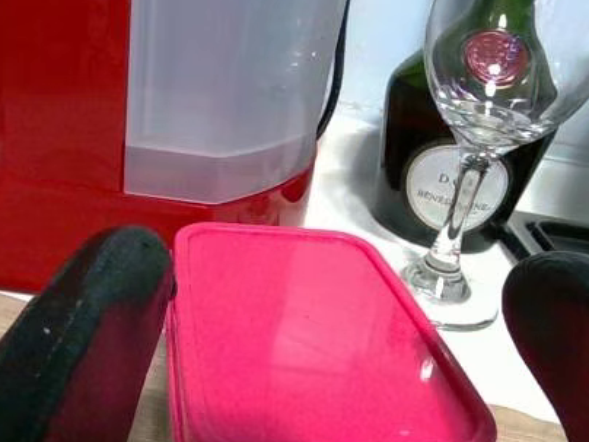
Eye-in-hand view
How far is the pink lid at pixel (320,374) located from point (580,286)? Round it.
2 in
Guess how far the pink lid at pixel (320,374) is from the lens. Round it.
5 in
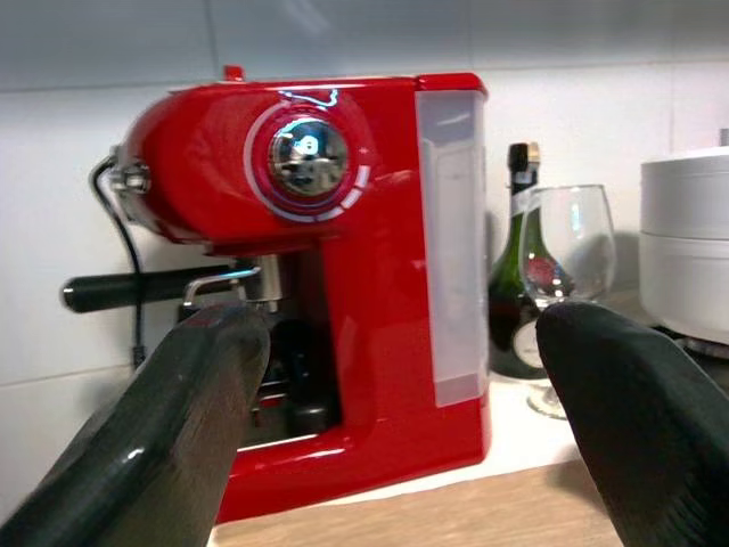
How far is the red espresso machine at pixel (332,261) located from point (378,81)? Round it.
4 in
Guess how far the red espresso machine at pixel (332,261) is from the lens. Round it.
11 in
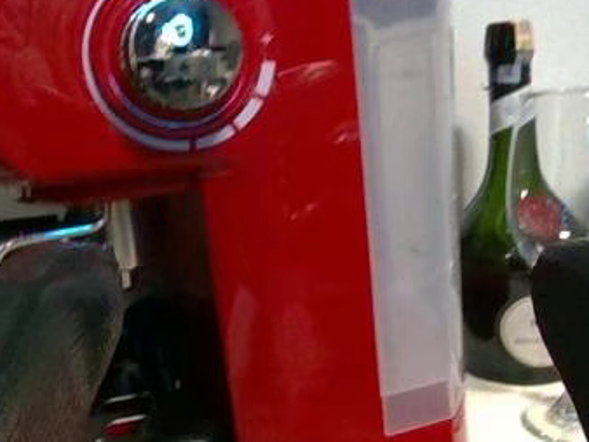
How far is point (84,284) located from the coffee machine at pixel (232,214)? Round it.
8 in
Guess how far the coffee machine at pixel (232,214) is from the lens. Round it.
11 in
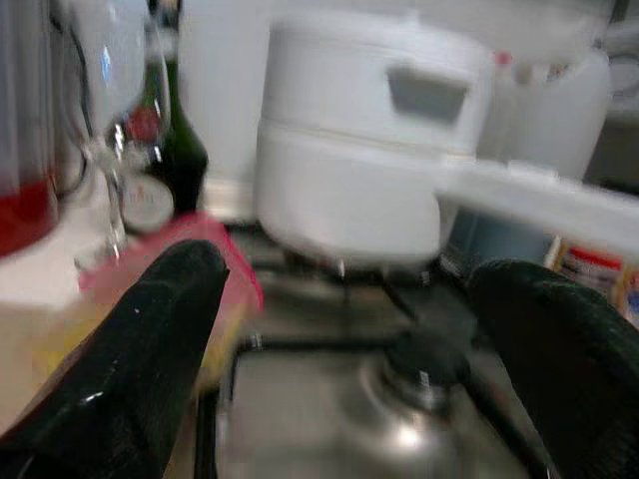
How far is the container at pixel (242,274) located from point (269,142)? Round it.
6 in
Guess how far the container at pixel (242,274) is from the lens. Round it.
8 in
